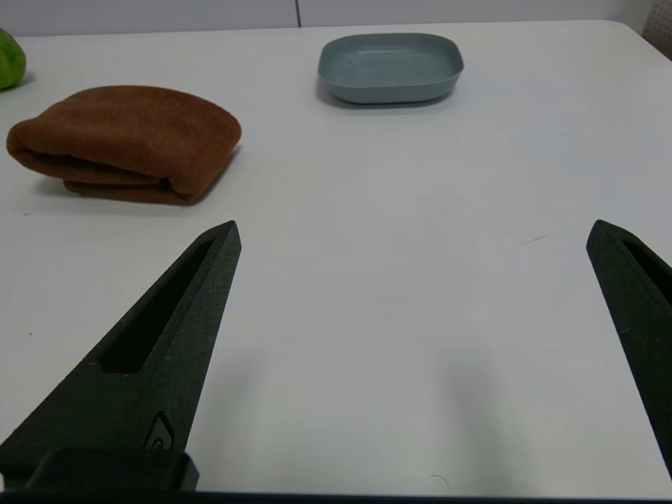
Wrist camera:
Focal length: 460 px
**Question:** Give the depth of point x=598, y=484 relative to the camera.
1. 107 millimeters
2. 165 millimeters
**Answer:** 2.

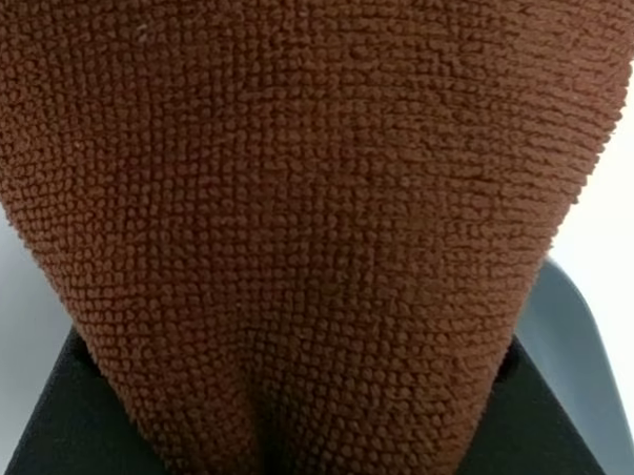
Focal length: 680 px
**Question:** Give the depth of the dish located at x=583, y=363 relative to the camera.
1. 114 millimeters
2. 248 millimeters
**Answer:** 2.

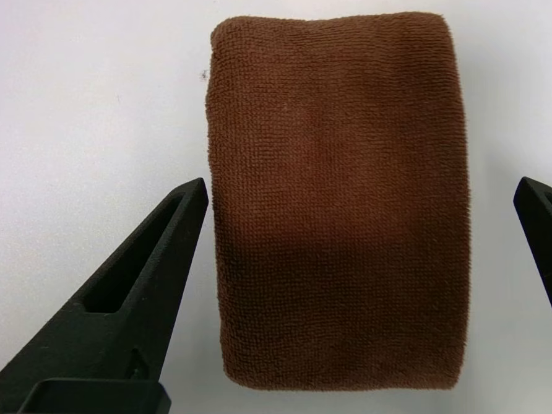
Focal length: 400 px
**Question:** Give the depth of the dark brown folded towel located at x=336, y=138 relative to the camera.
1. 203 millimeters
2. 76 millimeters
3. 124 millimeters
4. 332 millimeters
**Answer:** 3.

